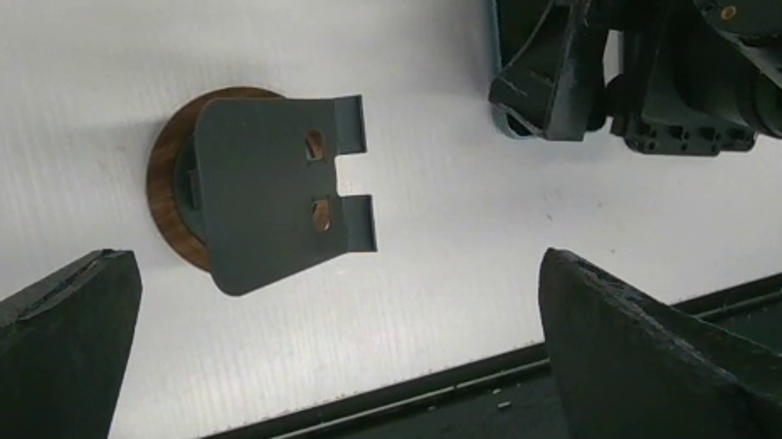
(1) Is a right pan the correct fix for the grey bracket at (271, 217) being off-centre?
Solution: no
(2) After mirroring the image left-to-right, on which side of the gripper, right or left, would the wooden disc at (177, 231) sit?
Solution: right
